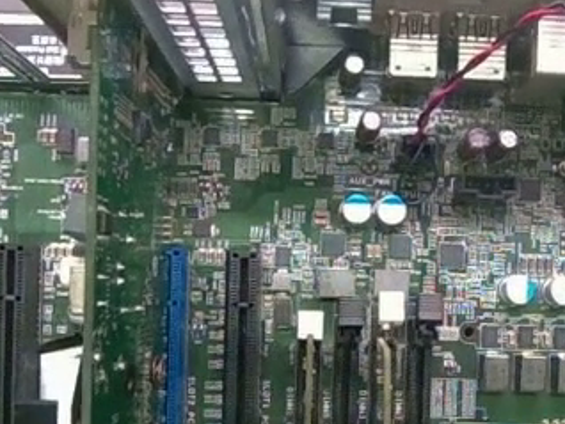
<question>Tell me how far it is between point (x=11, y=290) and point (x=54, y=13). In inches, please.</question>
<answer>3.2</answer>
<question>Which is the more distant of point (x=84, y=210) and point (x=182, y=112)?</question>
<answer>point (x=182, y=112)</answer>
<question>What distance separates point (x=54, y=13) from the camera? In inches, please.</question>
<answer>5.8</answer>
